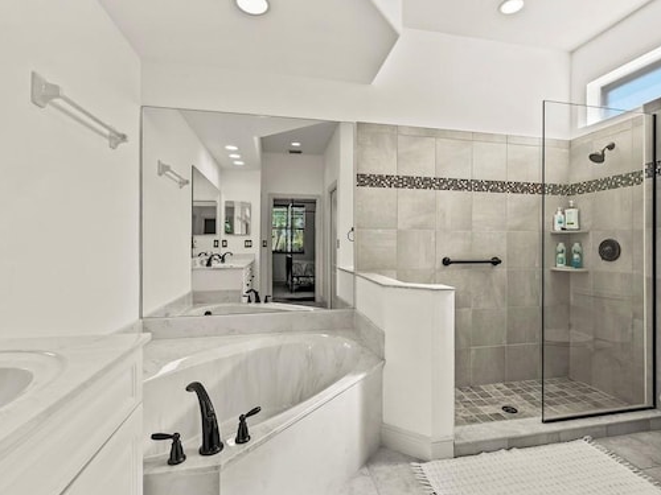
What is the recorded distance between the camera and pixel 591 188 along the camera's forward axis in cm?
245

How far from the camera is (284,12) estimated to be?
190cm

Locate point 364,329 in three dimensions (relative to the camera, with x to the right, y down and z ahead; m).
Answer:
(0.22, 0.52, 2.43)

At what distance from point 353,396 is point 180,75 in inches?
85.4

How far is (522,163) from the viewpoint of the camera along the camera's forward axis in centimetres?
292

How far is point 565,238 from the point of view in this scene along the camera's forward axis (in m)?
2.51

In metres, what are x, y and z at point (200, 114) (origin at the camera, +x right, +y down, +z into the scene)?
(-0.83, -0.86, 2.51)

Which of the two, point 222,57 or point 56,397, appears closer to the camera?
point 56,397

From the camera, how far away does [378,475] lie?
1808 millimetres

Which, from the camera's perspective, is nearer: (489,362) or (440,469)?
(440,469)

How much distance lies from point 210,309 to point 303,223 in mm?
846

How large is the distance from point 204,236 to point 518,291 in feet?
7.74

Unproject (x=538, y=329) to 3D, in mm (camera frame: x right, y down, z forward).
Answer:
(1647, 645, 2936)

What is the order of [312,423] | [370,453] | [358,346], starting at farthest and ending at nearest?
[358,346]
[370,453]
[312,423]

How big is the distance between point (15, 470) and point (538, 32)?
351cm

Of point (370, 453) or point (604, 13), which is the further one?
point (604, 13)

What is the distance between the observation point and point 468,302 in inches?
113

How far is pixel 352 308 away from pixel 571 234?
159cm

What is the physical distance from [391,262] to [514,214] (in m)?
1.08

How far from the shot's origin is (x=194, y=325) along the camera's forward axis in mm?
2554

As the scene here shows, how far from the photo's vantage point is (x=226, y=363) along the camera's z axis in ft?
7.04

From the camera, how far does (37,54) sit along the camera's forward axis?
1401 mm

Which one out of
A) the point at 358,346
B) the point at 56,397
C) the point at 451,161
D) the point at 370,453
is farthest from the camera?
the point at 451,161
